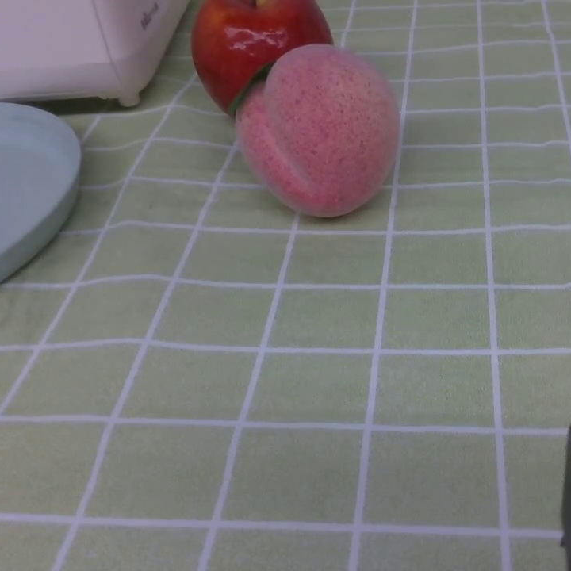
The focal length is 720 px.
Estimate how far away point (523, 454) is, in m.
0.262
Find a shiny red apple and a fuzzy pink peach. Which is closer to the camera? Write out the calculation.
Shiny red apple: pixel (247, 30), depth ≈ 38.9 cm
Fuzzy pink peach: pixel (317, 120), depth ≈ 32.4 cm
Depths: 32.4 < 38.9
Closer to the camera: fuzzy pink peach
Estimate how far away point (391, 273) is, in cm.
33.7
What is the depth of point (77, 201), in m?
0.390
